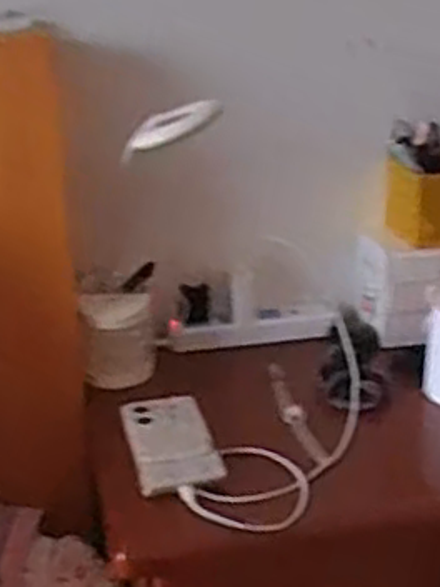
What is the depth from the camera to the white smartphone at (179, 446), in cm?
97.1
